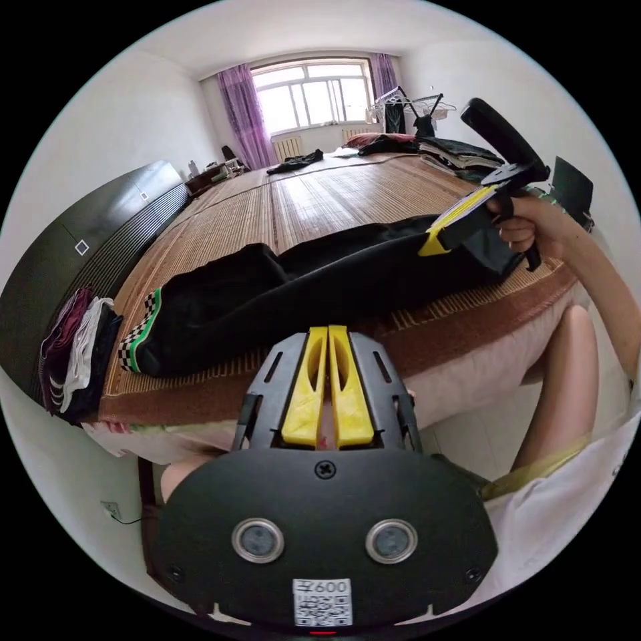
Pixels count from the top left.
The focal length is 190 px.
* **viewer distance to pixel (408,332) (mm):** 310
* **bed pixel:** (300,193)
